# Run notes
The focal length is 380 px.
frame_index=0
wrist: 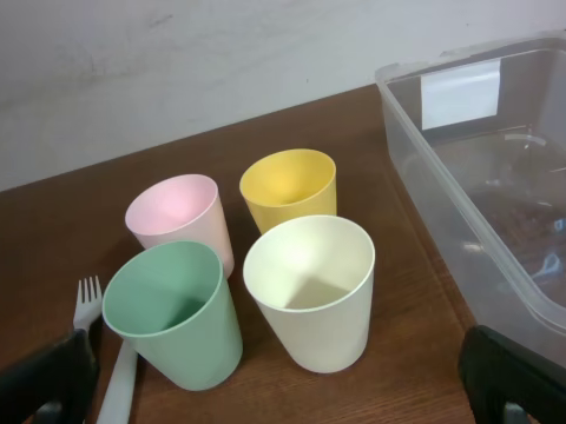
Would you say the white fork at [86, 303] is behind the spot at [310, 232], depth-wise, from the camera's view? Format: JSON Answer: {"estimate": true}
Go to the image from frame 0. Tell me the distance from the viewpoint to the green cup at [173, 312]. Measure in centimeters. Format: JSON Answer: {"estimate_cm": 29.3}
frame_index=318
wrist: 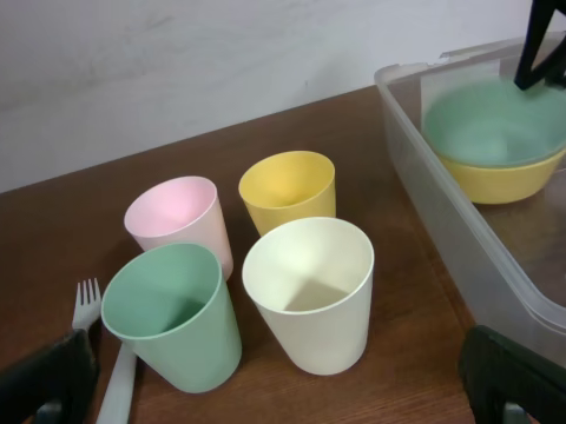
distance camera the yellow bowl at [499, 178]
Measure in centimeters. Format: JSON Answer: {"estimate_cm": 32.2}
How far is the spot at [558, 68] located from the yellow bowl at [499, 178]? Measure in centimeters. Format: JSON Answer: {"estimate_cm": 9.3}
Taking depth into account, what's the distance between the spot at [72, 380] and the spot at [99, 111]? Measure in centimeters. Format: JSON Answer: {"estimate_cm": 55.8}
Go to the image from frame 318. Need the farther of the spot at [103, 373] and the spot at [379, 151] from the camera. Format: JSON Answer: {"estimate": "spot at [379, 151]"}
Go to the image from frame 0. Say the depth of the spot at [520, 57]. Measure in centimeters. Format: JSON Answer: {"estimate_cm": 37.6}
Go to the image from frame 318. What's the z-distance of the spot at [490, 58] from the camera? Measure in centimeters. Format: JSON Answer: {"estimate_cm": 37.9}
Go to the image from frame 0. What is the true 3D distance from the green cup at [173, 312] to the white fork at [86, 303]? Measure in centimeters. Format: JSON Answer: {"estimate_cm": 11.5}
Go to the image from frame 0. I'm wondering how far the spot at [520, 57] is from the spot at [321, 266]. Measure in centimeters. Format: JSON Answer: {"estimate_cm": 30.3}
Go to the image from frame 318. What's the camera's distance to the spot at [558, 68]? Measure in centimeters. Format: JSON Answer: {"estimate_cm": 29.6}
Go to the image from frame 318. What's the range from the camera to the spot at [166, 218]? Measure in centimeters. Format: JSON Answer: {"estimate_cm": 33.7}
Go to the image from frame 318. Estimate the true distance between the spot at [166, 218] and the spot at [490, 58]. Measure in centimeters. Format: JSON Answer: {"estimate_cm": 35.1}
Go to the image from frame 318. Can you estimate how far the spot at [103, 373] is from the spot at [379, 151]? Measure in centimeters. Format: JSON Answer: {"estimate_cm": 36.2}
